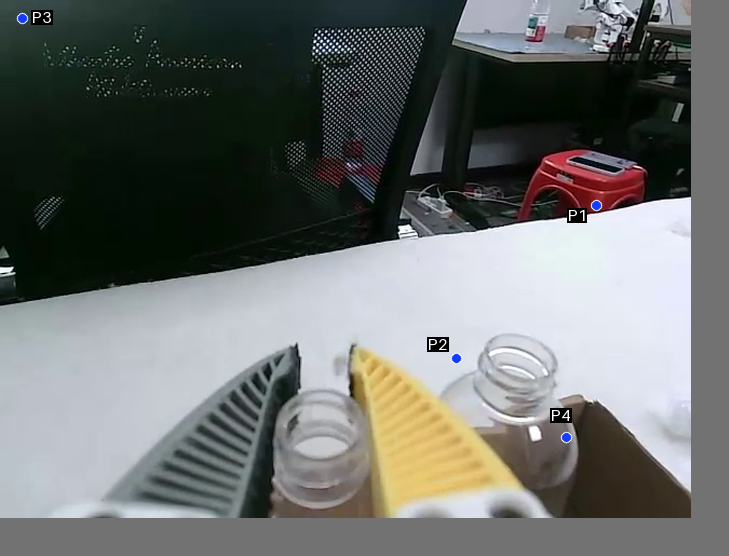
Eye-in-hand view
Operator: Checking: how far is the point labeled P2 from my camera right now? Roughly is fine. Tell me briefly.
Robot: Its depth is about 31 centimeters.
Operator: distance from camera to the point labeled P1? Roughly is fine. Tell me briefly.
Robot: It's about 147 centimeters away.
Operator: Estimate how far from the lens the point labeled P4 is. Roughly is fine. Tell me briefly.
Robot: I'd say 14 centimeters.
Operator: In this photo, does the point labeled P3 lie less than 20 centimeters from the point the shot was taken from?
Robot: no
